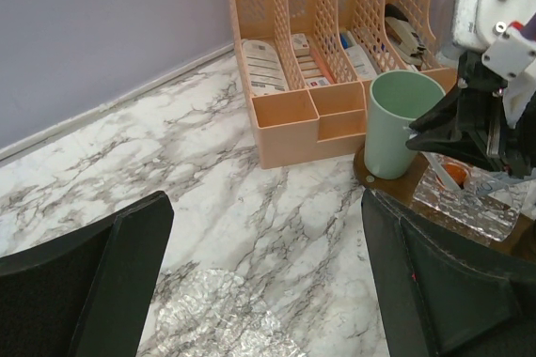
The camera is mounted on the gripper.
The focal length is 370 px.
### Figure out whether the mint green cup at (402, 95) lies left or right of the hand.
Relative to my fingers, the mint green cup at (402, 95) is on my right.

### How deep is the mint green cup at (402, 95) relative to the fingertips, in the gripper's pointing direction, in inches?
In the gripper's forward direction, the gap from the tips to the mint green cup at (402, 95) measures 10.7 inches.

